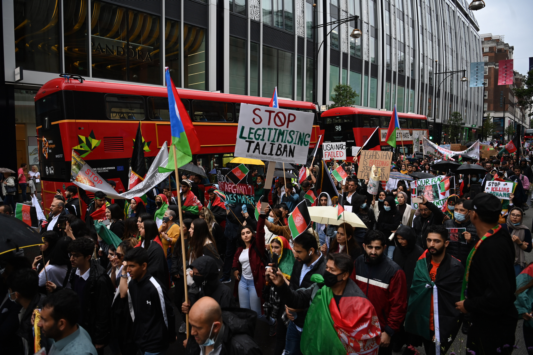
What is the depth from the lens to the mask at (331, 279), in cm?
237.0
